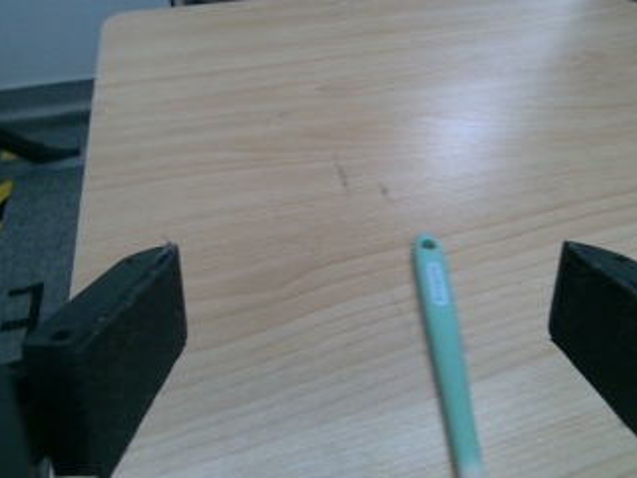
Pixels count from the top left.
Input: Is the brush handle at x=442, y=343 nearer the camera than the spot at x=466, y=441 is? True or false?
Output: false
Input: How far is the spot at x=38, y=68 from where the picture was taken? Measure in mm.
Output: It's about 1292 millimetres away.
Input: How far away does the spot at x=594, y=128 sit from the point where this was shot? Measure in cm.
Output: Approximately 29.7 centimetres.
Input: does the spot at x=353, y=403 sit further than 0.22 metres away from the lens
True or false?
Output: false
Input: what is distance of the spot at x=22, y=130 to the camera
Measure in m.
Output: Roughly 1.327 metres from the viewpoint.
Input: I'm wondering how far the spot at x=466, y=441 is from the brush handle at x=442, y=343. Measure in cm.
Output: roughly 3.9 centimetres
